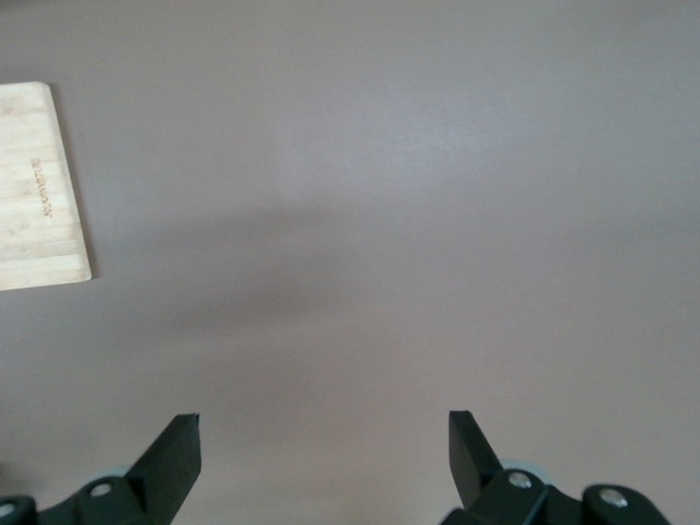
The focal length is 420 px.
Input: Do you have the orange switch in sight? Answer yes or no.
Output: no
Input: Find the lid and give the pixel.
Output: I can't spot any lid.
